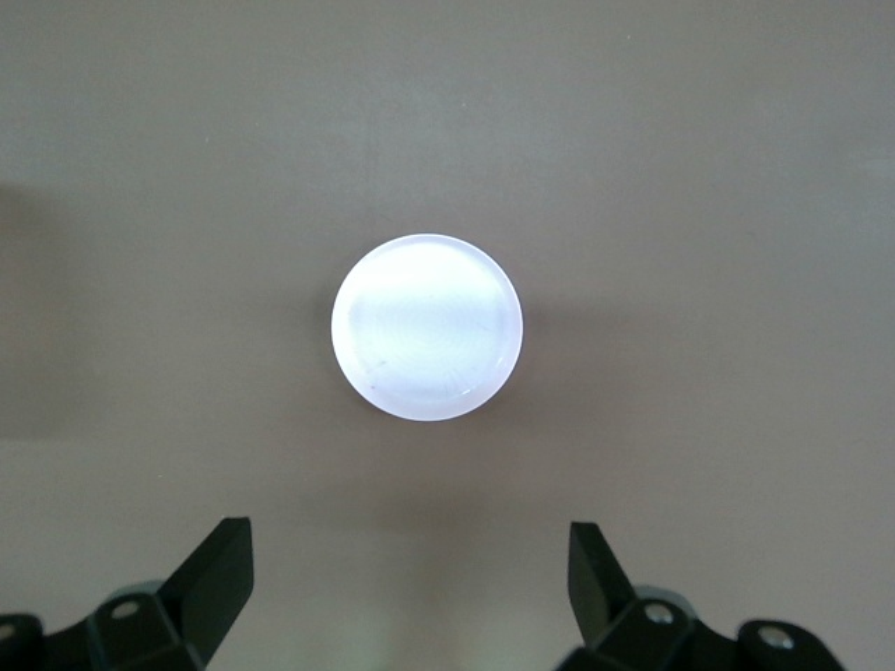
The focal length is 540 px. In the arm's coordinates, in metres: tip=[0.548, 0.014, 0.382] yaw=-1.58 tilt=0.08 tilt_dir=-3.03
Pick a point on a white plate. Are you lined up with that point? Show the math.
White plate: pixel (427, 313)
Going straight down, the gripper lands at: (432, 324)
Gap right in the image ≈ -0.005 m
Gap up in the image ≈ 0.010 m
Image right, in the arm's axes = (cos(yaw), sin(yaw)) = (cos(-1.58), sin(-1.58)) = (-0.009, -1.000)
Image up, in the arm's axes = (-sin(yaw), cos(yaw)) = (1.000, -0.009)
Move = gap right × image right + gap up × image up = -0.005 × (-0.009, -1.000) + 0.010 × (1.000, -0.009) = (0.010, 0.005) m
Target = tip + move = (0.548, 0.014) + (0.010, 0.005) = (0.558, 0.019) m
Distance to move = √(0.010² + 0.005²) = 0.011 m
Lined up (within 0.02 m)? 0.011 < 0.02, so yes
